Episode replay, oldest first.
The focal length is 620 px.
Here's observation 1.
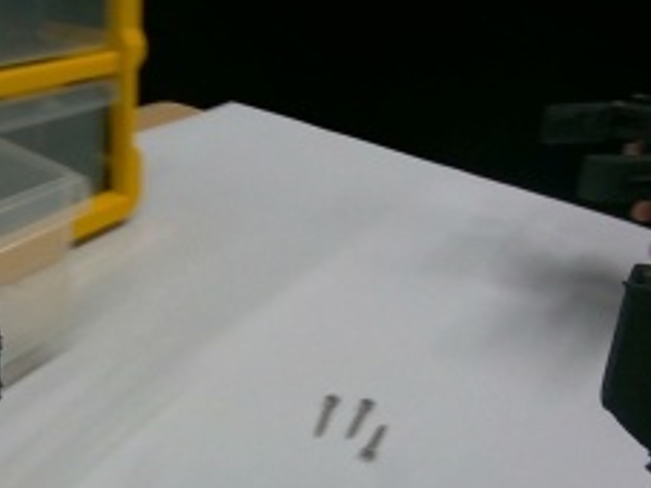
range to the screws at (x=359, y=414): 0.307 metres
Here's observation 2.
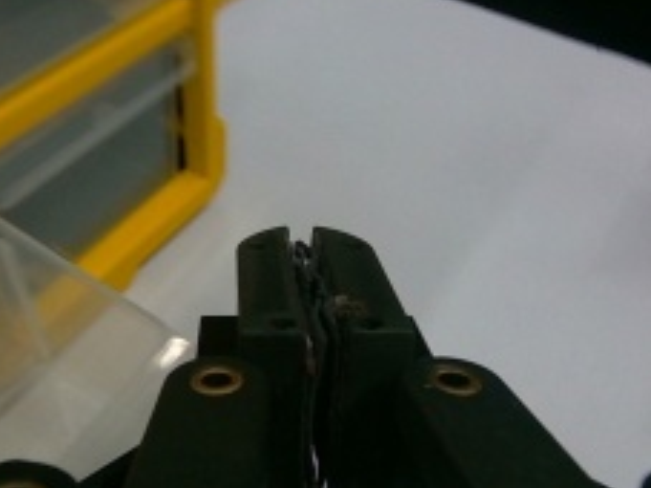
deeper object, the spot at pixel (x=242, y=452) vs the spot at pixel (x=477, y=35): the spot at pixel (x=477, y=35)
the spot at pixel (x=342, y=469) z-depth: 0.085 metres
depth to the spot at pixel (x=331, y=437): 0.085 metres
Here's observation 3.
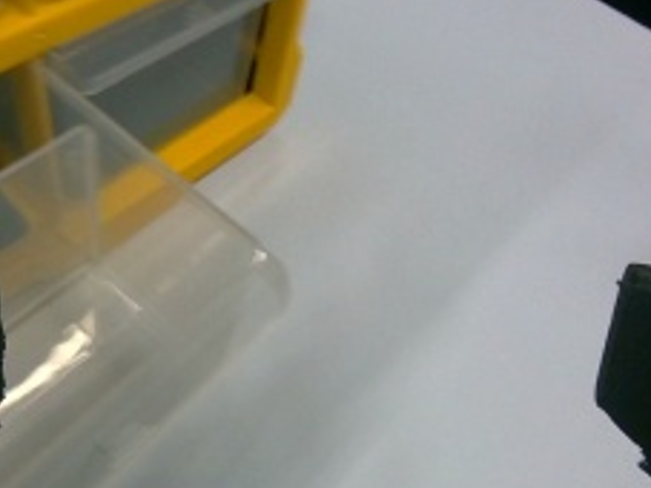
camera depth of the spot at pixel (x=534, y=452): 0.266 metres
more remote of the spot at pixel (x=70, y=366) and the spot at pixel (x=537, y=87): the spot at pixel (x=537, y=87)
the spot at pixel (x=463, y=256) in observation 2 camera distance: 0.336 metres
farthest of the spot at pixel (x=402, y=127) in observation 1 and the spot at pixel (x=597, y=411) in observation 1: the spot at pixel (x=402, y=127) in observation 1
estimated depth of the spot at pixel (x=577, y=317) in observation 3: 0.313 metres
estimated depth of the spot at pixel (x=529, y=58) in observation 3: 0.428 metres
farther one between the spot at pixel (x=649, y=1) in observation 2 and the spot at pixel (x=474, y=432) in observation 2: the spot at pixel (x=649, y=1) in observation 2
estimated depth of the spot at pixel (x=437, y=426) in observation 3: 0.260 metres
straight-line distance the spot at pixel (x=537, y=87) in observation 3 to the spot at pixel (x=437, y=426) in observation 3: 0.244 metres
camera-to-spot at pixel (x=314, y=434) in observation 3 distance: 0.244 metres
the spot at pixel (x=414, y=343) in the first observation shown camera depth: 0.367 metres
